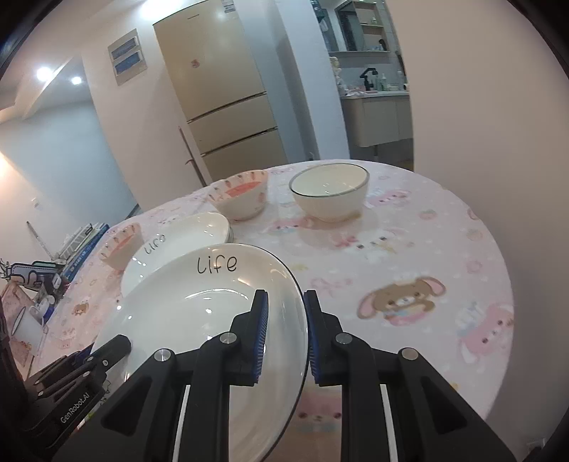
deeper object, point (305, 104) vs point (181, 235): point (305, 104)
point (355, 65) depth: 141 centimeters
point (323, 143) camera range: 143 centimeters
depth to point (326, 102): 125 centimeters
